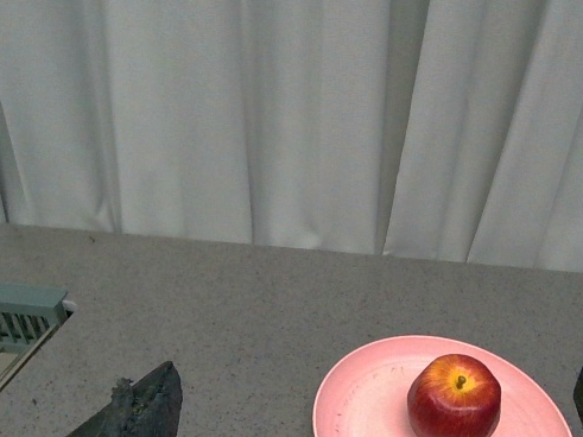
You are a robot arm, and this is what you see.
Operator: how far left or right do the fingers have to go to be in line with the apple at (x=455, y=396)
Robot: Right 0.093 m
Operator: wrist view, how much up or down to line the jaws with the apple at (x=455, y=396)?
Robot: Down 0.198 m
